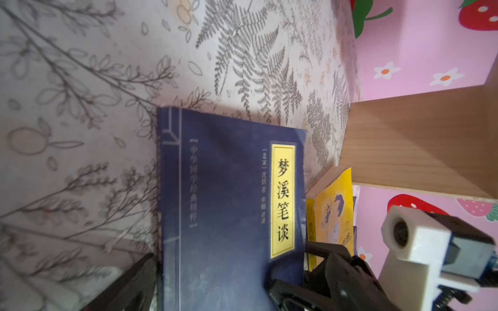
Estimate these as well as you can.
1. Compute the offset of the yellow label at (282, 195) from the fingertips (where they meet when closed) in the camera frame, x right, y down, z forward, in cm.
(3.8, -2.4, 6.3)
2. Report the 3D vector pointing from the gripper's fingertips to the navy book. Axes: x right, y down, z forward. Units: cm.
(-0.6, -2.6, 2.7)
